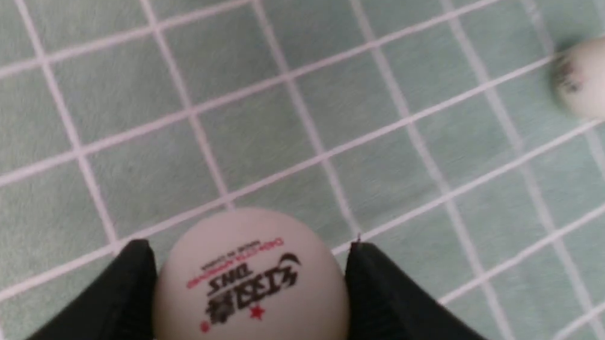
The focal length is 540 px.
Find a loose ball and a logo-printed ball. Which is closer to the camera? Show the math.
Loose ball: at (589, 79), depth ≈ 25.8 cm
Logo-printed ball: at (252, 284), depth ≈ 9.6 cm
Compare the depths: 9.6 < 25.8
Answer: logo-printed ball
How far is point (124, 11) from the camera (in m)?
0.219
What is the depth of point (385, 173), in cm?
23.8
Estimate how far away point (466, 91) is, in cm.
25.8
